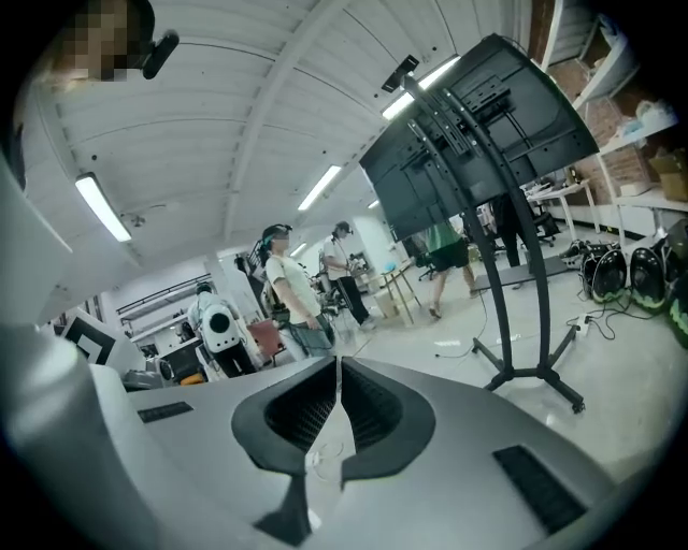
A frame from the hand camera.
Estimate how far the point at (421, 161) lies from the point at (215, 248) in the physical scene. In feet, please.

Just about 12.8 ft.

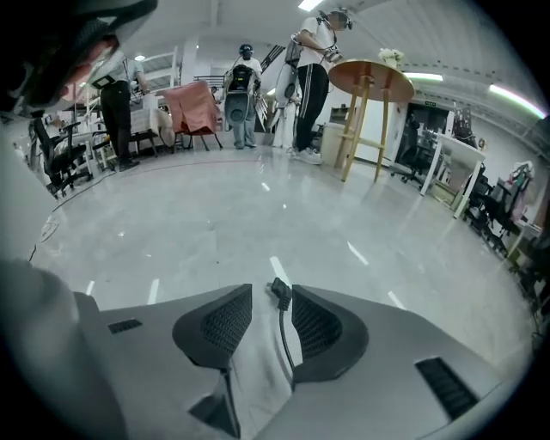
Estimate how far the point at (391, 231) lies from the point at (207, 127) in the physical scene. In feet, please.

Just about 6.6 ft.

